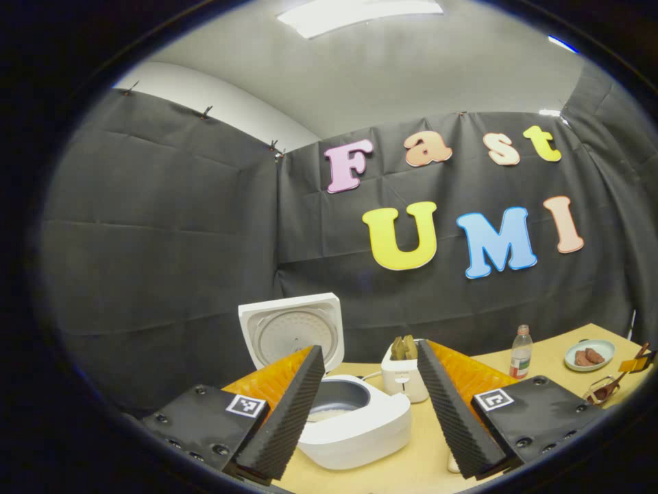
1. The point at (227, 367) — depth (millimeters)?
About 767 millimetres.
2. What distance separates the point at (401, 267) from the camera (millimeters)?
About 905 millimetres.
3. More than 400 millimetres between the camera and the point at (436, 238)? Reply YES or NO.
YES.
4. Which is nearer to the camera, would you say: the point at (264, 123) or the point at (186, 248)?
The point at (186, 248).
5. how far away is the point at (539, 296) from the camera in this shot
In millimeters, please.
About 590 millimetres.
